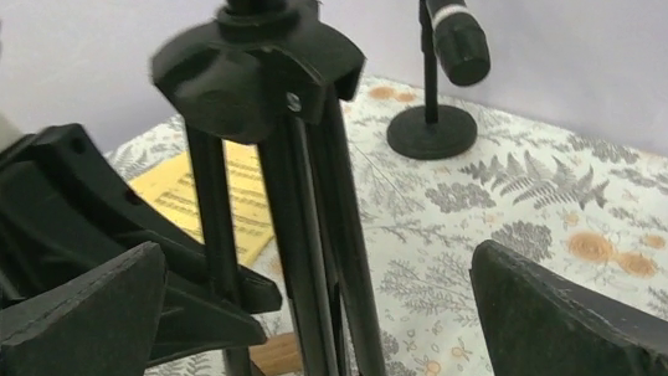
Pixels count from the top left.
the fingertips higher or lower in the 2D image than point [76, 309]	Higher.
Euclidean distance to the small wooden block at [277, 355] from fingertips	12.3 in.
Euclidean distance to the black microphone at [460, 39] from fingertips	14.4 in.
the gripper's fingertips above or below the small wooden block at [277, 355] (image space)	Above.
